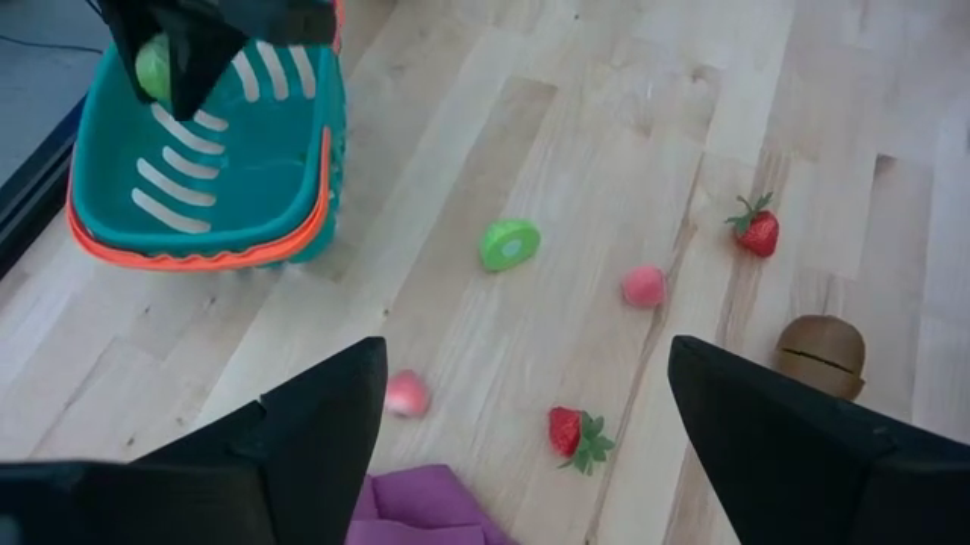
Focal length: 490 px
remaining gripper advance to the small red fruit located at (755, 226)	10.5 inches
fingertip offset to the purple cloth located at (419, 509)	2.2 inches to the left, 7.4 inches down, 5.6 inches forward
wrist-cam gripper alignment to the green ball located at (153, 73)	8.1 inches to the left, 2.8 inches up
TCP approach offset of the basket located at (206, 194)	12.3 inches
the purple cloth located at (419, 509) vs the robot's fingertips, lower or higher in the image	lower
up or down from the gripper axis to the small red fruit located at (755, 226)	down
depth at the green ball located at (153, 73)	11.1 inches
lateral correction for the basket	9.8 inches to the left
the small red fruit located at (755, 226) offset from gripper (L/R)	7.6 inches to the right
